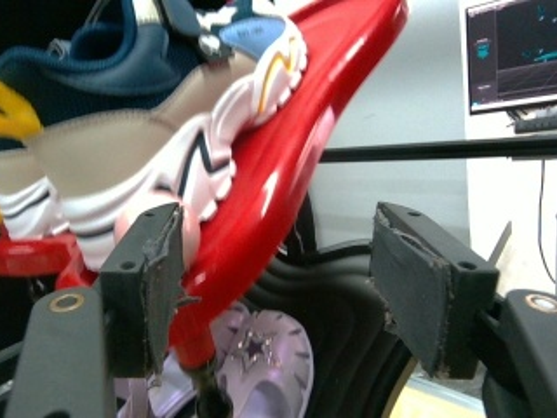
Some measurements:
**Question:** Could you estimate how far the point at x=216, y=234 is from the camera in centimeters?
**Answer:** 16.0 centimeters from the camera.

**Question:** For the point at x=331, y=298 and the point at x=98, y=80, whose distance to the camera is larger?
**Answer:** the point at x=331, y=298

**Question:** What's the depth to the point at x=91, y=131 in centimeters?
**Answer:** Approximately 15.7 centimeters.

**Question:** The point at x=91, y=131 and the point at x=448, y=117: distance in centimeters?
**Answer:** About 154.6 centimeters apart.

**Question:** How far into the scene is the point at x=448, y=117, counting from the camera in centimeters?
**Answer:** Around 149.0 centimeters.

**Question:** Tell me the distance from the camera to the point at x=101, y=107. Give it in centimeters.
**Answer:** It's 15.6 centimeters away.

